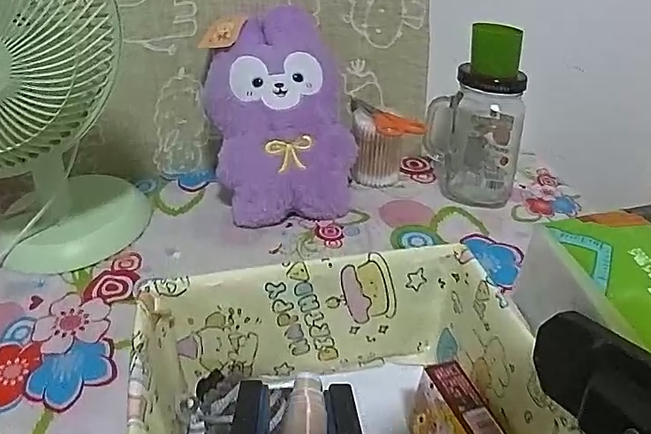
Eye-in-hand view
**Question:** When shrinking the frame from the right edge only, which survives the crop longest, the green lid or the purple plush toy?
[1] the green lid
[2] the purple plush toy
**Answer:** 2

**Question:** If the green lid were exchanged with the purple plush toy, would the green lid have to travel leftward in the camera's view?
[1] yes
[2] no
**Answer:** 1

